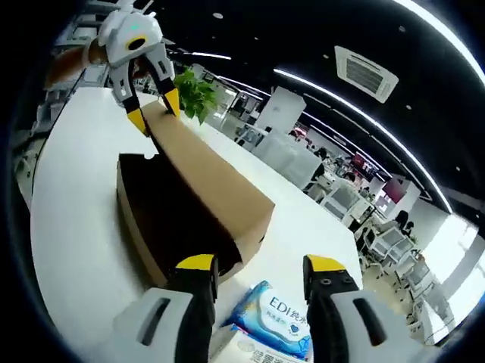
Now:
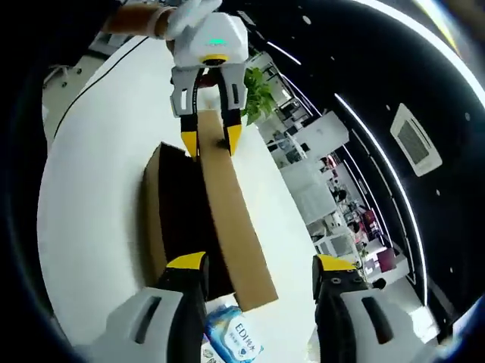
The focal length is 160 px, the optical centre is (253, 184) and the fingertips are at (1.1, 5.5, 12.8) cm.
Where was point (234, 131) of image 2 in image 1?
[172, 96]
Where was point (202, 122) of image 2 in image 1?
[145, 107]
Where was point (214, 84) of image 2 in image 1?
[145, 73]
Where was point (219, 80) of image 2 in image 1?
[147, 66]
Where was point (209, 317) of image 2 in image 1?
[237, 307]
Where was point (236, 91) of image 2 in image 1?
[163, 65]
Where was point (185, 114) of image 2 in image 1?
[126, 98]
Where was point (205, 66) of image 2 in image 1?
[133, 54]
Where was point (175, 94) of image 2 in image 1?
[115, 88]
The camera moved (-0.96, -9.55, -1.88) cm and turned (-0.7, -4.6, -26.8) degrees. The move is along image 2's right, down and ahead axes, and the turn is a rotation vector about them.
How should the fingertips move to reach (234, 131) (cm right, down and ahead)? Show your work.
Same point in image 1: (172, 96)
Lens distortion: too large to triangulate
Depth ≈ 20.8 cm
Right of the camera ≈ -2.6 cm
Down from the camera ≈ -7.3 cm
Offset = (right, down, depth) - fingertips = (-2.6, -7.3, 20.8) - (1.1, 5.5, 12.8) = (-3.7, -12.8, 8.0) cm
Between the fingers? no
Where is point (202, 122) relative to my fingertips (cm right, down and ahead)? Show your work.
Same point in image 1: (145, 107)
Lens distortion: too large to triangulate
Depth ≈ 22.3 cm
Right of the camera ≈ -7.8 cm
Down from the camera ≈ -9.4 cm
Offset = (right, down, depth) - fingertips = (-7.8, -9.4, 22.3) - (1.1, 5.5, 12.8) = (-8.9, -14.9, 9.5) cm
Between the fingers? no
